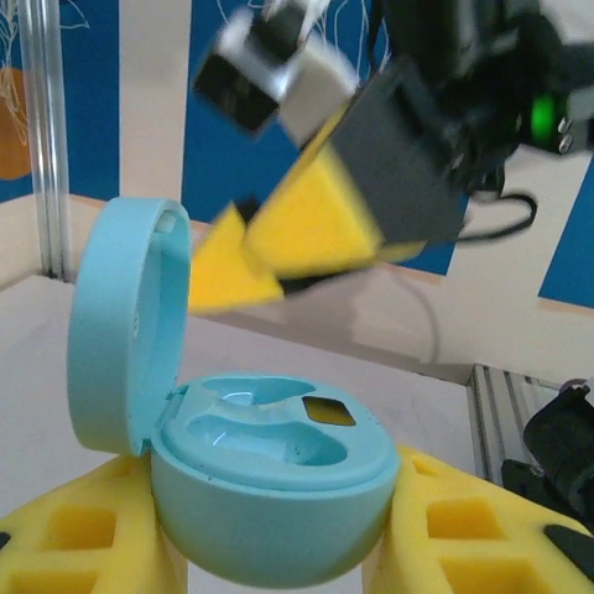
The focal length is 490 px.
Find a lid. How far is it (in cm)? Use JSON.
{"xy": [128, 318], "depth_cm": 6.4}
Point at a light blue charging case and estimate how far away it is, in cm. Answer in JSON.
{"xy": [274, 495], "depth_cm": 6.2}
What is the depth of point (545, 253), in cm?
64.2
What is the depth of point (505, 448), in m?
0.56
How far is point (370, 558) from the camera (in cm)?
7.5
